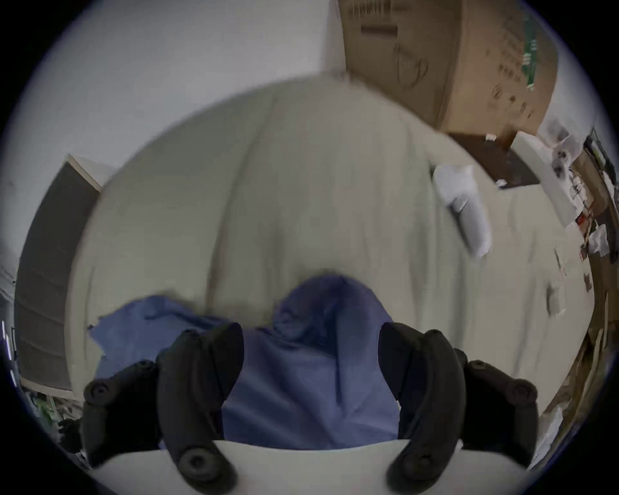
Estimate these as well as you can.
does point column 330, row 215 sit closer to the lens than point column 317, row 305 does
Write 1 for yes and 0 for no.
0

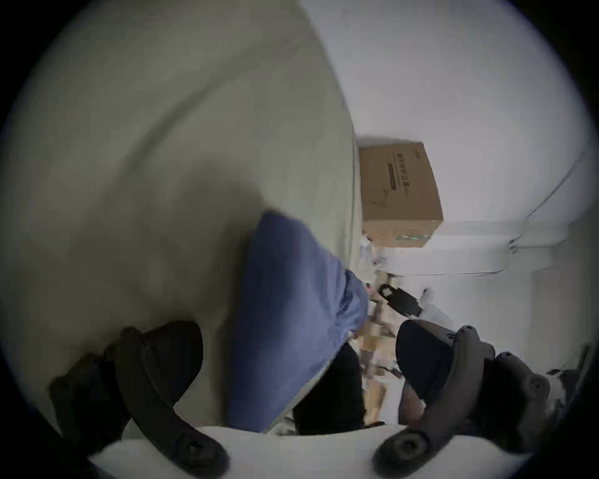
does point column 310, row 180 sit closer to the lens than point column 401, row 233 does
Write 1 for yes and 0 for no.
1

